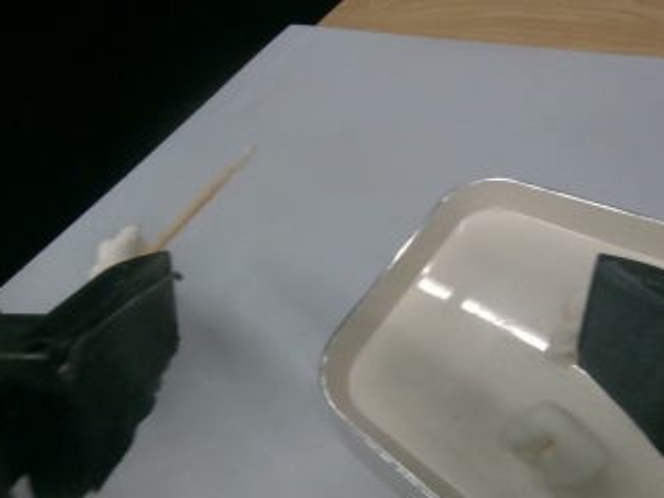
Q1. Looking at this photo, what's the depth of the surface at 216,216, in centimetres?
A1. around 35.1 centimetres

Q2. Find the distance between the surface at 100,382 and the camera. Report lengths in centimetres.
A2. around 6.7 centimetres

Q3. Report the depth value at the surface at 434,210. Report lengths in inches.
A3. around 9.7 inches

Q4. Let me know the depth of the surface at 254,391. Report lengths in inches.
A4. around 9.6 inches

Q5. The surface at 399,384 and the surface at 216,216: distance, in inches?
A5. around 8.0 inches

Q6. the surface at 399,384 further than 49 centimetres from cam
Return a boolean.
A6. false

